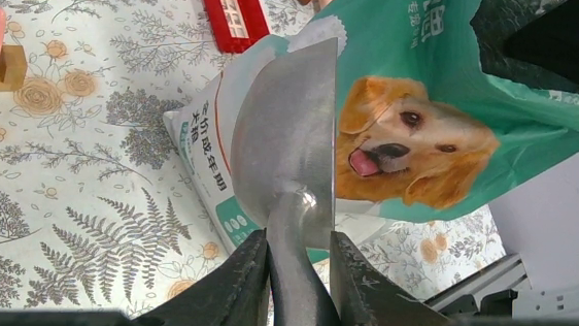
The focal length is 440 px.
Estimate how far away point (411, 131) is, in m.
0.285
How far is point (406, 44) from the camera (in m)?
0.266
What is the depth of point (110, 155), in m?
0.435
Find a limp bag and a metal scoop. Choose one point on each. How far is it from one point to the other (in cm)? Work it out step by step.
Limp bag: pixel (450, 132), depth ~ 28.2 cm
Metal scoop: pixel (283, 127), depth ~ 15.7 cm
Offset in the image plane ~ 10.1 cm
Depth offset = 28.2 - 15.7 = 12.5 cm
Total distance = sqrt(offset in the image plane**2 + depth offset**2) = sqrt(10.1**2 + 12.5**2) = 16.1 cm
